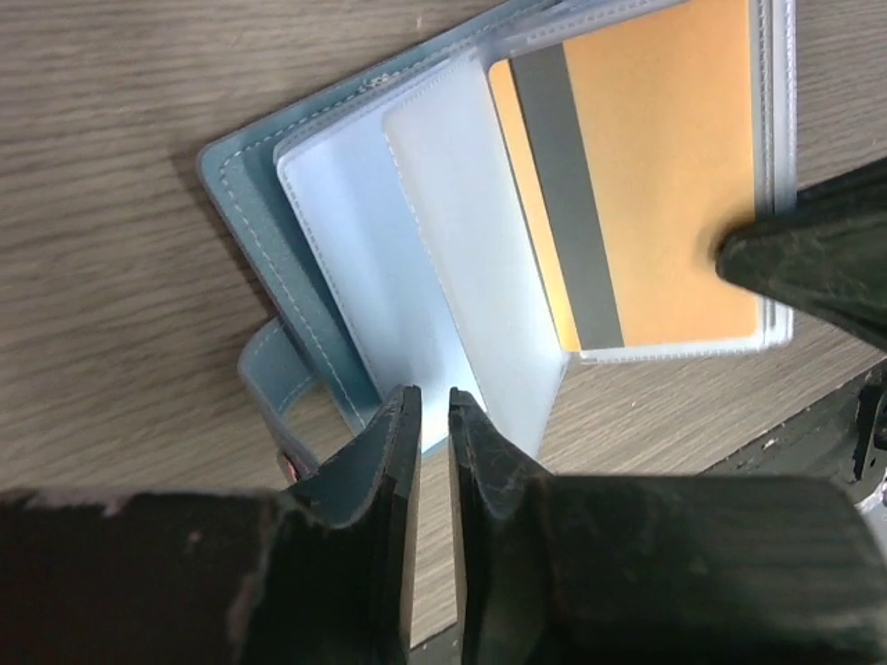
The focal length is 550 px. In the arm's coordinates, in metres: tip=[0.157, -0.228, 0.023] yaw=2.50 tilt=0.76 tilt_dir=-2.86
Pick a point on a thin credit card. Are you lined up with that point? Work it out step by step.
Thin credit card: at (627, 118)
Going straight down, the gripper lands at: (432, 402)
Offset right in the image ≈ 0.038 m
Offset up in the image ≈ 0.073 m
Image right, in the arm's axes = (cos(yaw), sin(yaw)) = (cos(2.50), sin(2.50)) = (-0.801, 0.598)
Image up, in the arm's axes = (-sin(yaw), cos(yaw)) = (-0.598, -0.801)
Move = offset right × image right + offset up × image up = 0.038 × (-0.801, 0.598) + 0.073 × (-0.598, -0.801) = (-0.074, -0.036) m
New position = tip + move = (0.157, -0.228) + (-0.074, -0.036) = (0.083, -0.264) m
Distance to move = √((-0.074)² + (-0.036)²) = 0.082 m
Lined up (within 0.02 m)? 0.082 ≥ 0.02, so no
